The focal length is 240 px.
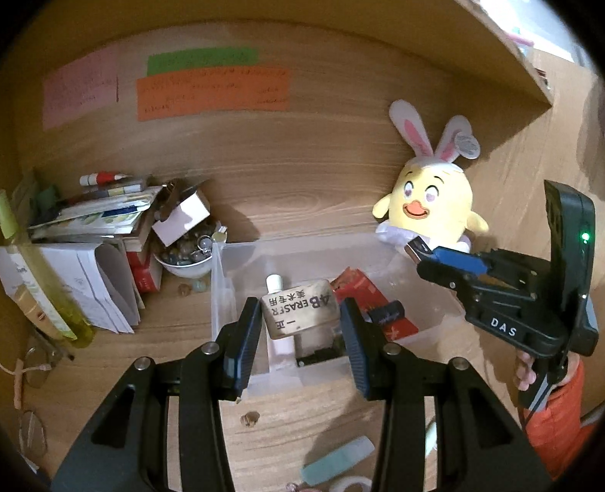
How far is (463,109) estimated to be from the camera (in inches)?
12.05

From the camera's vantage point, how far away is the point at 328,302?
0.415ft

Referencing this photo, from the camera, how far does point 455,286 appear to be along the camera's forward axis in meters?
0.154

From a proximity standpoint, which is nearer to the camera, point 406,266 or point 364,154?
point 406,266

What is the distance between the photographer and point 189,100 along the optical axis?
233 millimetres

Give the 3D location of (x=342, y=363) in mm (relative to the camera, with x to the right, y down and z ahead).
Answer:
(32, 93, 169)

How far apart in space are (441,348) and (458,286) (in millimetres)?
163

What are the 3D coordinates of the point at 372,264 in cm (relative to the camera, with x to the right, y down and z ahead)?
(10.9, 2.8, 35.4)

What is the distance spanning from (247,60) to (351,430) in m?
0.437

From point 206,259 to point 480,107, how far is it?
19.84 inches

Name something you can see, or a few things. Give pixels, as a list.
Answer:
- green bottle (42,272)
- clear plastic box (222,288)
- teal tube (336,460)

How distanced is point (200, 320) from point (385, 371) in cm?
25.2

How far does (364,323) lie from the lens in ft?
0.309

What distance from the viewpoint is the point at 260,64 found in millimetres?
233

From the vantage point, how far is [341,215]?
0.433 meters

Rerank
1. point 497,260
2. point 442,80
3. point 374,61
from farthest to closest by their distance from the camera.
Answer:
point 442,80 > point 374,61 > point 497,260

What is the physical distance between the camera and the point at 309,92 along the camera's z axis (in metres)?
0.278

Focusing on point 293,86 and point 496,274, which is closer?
point 496,274
